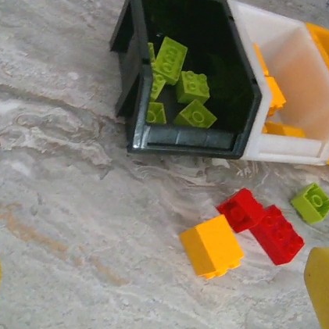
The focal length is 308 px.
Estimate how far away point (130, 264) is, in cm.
24.7
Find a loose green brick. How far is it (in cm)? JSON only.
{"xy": [311, 202], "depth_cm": 32.8}
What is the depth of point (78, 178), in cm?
26.6
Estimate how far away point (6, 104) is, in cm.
27.4
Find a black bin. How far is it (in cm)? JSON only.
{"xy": [187, 139], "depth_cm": 28.1}
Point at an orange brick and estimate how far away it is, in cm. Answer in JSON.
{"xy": [211, 246], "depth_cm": 24.6}
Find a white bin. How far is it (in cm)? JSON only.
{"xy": [289, 148], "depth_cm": 32.6}
